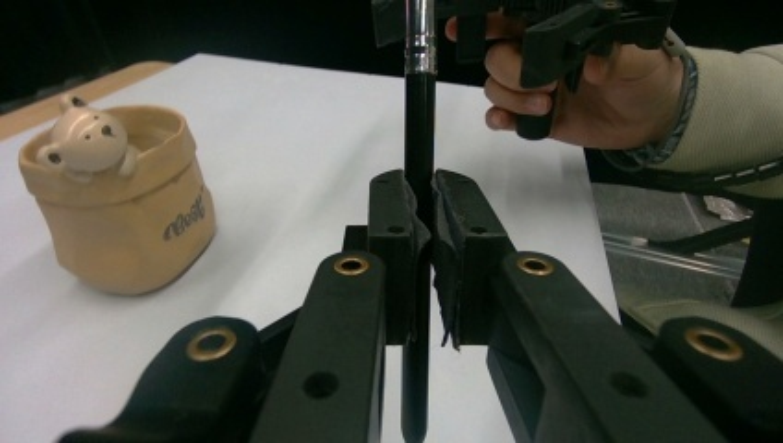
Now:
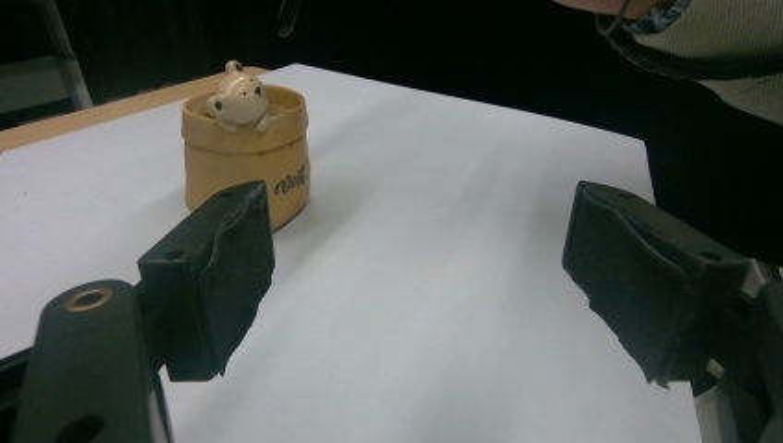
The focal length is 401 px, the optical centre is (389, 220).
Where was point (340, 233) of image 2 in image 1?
[255, 266]
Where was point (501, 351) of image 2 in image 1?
[440, 386]
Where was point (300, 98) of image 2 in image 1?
[180, 119]
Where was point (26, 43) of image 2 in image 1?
out of view
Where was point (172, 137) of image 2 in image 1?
hidden
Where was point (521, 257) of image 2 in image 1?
hidden
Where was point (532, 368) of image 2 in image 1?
[474, 400]
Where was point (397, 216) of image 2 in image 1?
[320, 234]
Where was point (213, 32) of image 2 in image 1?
[108, 20]
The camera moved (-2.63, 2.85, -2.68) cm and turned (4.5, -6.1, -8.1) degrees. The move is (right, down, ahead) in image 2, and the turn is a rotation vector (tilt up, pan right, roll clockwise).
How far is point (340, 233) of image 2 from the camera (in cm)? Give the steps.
Match in image 1: (255, 266)
Lens distortion: small
With the camera's turn undone = (255, 266) rotated by (-4.5, 6.1, 8.1) degrees = (293, 280)
Parallax in x = 293 - 340 = -47 px
Pixels from centre = 293 - 389 = -96 px
Depth = (focal length * move right - pixels from centre * move ahead) / parallax = (401 * (-2.63) - (-96) * (-2.68)) / (-47) = (-1054.63 - 257.28) / (-47) = -1311.91 / (-47) = 27.9 cm
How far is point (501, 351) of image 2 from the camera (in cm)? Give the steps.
Match in image 1: (440, 386)
Lens distortion: small
With the camera's turn undone = (440, 386) rotated by (-4.5, 6.1, 8.1) degrees = (459, 436)
Parallax in y = 436 - 351 = 85 px
Pixels from centre = 436 - 220 = 216 px
Depth = (focal length * move down - pixels from centre * move ahead) / parallax = (401 * 2.85 - 216 * (-2.68)) / 85 = (1142.85 - (-578.88)) / 85 = 1721.73 / 85 = 20.3 cm
